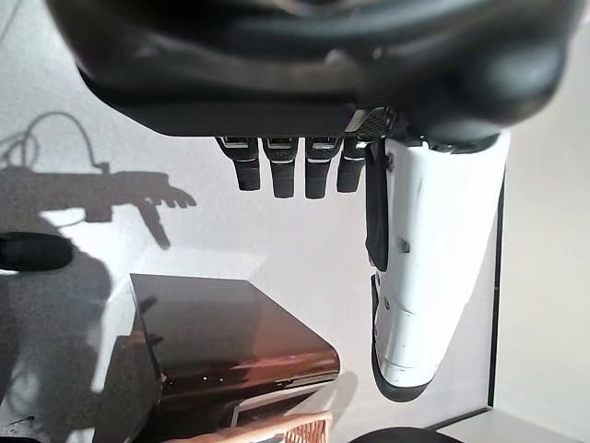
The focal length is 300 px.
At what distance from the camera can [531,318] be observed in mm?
1572

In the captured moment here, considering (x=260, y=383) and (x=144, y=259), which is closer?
(x=260, y=383)

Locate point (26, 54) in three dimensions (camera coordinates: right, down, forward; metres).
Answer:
(-0.502, -0.304, 0.555)

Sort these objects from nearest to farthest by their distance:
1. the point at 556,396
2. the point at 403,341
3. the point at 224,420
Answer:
the point at 403,341
the point at 224,420
the point at 556,396

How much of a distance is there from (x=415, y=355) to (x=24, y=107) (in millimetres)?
753

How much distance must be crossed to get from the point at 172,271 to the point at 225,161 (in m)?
0.301

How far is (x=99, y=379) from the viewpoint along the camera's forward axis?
640 mm

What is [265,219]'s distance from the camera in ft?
2.789

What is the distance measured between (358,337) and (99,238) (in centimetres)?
85.8

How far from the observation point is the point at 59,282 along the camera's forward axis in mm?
596

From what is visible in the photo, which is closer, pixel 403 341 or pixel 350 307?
pixel 403 341

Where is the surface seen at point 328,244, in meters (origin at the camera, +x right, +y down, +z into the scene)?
(0.096, 0.082, 0.983)

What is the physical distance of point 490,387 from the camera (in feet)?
5.581

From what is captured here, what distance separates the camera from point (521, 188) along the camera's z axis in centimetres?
167.7

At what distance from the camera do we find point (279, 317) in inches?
24.24

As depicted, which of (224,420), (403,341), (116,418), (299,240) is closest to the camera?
(403,341)

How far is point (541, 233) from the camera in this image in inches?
61.82

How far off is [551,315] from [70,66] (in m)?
2.095

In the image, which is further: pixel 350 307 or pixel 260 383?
pixel 350 307

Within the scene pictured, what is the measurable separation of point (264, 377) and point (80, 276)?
0.447 metres

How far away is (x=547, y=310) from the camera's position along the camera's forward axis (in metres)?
1.516

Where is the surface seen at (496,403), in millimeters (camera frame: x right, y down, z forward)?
(1099, 1022, 1665)

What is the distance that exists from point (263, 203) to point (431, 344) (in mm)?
760
